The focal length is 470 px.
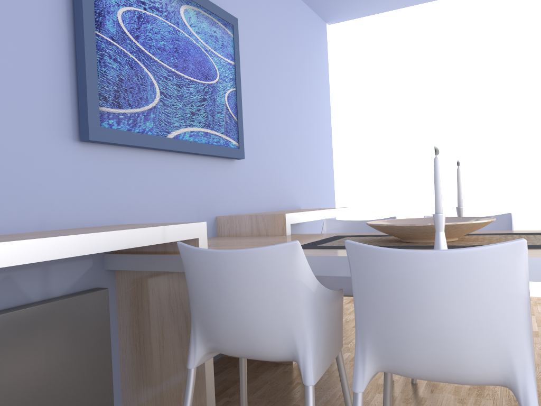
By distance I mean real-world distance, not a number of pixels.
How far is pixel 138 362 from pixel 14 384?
0.56 meters

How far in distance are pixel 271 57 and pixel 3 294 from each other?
103 inches

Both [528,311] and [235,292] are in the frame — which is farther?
[235,292]

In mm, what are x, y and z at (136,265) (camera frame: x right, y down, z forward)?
(-555, 260, 1943)

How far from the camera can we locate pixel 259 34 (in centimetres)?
343

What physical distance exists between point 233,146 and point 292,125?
1116 millimetres

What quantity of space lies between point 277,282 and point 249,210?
1829mm

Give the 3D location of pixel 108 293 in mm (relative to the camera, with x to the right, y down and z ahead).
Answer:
(-669, 372, 1936)

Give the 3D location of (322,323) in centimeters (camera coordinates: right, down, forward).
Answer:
(16, 37, 146)

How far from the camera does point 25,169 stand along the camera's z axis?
1714 mm

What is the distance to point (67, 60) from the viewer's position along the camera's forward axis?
6.23 ft

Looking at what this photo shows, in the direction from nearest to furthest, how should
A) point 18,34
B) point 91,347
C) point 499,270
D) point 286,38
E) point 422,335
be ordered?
point 499,270
point 422,335
point 18,34
point 91,347
point 286,38

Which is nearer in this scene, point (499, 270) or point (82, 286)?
point (499, 270)

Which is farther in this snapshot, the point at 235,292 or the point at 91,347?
the point at 91,347

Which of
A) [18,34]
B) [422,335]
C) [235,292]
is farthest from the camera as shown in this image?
[18,34]

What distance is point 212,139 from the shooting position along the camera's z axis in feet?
8.83

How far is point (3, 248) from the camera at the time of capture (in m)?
1.15

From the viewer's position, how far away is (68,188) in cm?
188

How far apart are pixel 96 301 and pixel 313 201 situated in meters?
2.62

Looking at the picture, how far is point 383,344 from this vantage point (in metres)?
1.26

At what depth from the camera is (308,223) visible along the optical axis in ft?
13.4

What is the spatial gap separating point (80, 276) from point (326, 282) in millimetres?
1388

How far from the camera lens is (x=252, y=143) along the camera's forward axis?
326 centimetres
